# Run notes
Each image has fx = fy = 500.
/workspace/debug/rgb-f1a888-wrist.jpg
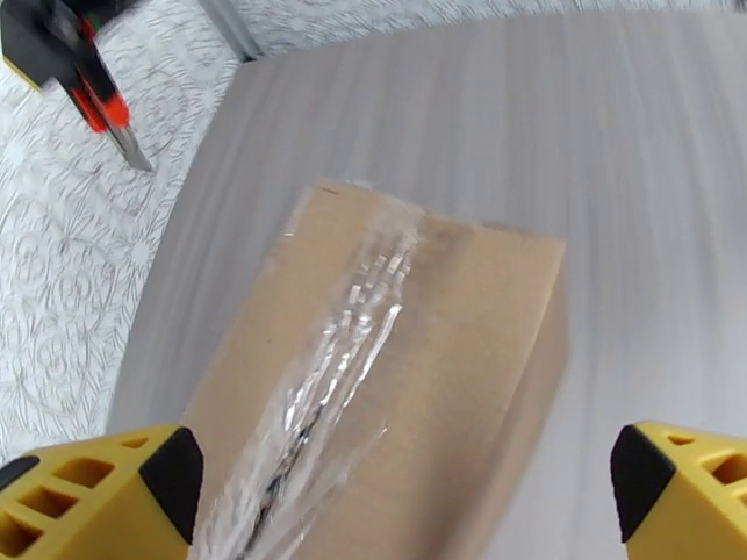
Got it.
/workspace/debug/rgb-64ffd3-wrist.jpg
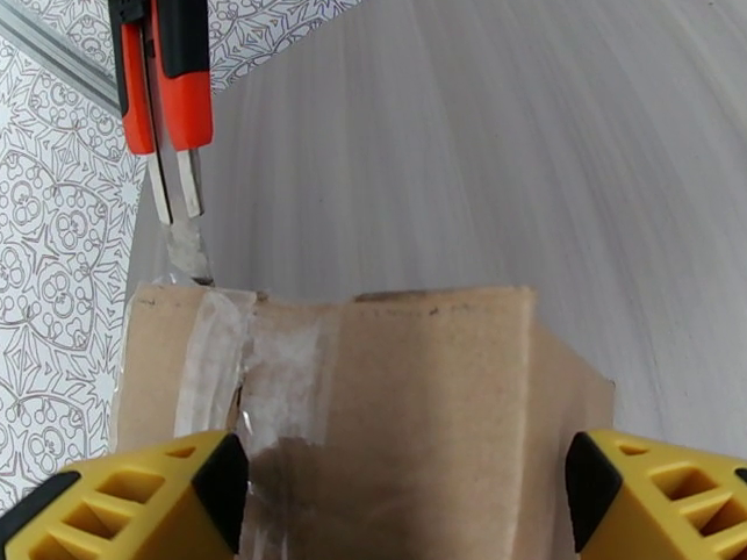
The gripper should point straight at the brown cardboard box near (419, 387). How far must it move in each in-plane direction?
right by 0.1cm, up by 1.7cm
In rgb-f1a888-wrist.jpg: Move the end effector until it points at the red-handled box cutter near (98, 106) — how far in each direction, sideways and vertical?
left by 17.1cm, up by 3.8cm
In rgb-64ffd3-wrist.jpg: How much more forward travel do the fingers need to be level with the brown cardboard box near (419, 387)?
0.7cm
